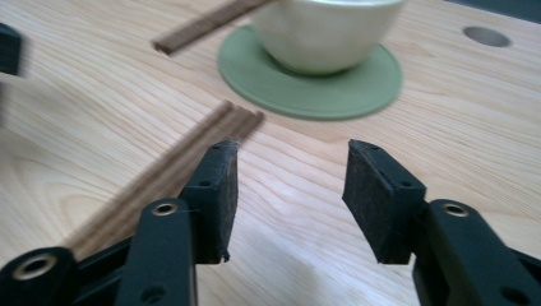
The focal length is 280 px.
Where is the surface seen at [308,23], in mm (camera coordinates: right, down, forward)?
(24, -80, 172)

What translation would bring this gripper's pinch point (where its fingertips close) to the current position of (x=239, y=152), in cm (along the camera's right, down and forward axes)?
(-2.8, -0.7, 6.0)

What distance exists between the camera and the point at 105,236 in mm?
132

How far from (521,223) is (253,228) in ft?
0.48

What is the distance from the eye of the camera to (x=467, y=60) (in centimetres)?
27.0

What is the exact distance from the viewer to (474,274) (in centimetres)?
4.8

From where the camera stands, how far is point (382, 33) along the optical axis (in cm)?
19.0

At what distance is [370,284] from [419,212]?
0.233 ft

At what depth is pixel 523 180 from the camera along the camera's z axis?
17.3 centimetres

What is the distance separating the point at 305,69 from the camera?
213 mm

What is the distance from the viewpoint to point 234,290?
120 mm

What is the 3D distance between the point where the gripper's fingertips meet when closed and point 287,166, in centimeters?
5.4

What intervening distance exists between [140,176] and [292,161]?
88mm

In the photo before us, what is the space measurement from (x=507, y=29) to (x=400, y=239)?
390 millimetres

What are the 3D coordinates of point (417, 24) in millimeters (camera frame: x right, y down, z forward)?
(170, -147, 317)

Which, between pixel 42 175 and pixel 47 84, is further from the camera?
pixel 47 84

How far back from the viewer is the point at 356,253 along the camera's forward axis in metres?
0.14

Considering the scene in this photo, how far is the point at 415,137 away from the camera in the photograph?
0.19 meters

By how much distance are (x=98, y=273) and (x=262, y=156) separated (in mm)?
117

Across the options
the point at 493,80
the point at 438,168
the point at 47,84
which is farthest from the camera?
the point at 493,80

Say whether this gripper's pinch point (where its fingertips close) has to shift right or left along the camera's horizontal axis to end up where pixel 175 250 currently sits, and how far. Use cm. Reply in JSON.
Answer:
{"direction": "left", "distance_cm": 2.7}

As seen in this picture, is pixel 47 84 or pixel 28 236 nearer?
pixel 28 236

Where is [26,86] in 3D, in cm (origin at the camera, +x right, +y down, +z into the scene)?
(-17.7, -4.8, 20.0)

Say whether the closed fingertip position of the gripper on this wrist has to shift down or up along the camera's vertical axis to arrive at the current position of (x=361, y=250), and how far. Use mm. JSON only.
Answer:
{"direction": "down", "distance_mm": 41}

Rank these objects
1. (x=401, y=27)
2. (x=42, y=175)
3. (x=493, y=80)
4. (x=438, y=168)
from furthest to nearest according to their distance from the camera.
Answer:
(x=401, y=27), (x=493, y=80), (x=438, y=168), (x=42, y=175)

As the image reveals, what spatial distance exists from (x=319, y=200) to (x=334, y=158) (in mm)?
33

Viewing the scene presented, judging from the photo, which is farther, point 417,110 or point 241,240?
point 417,110
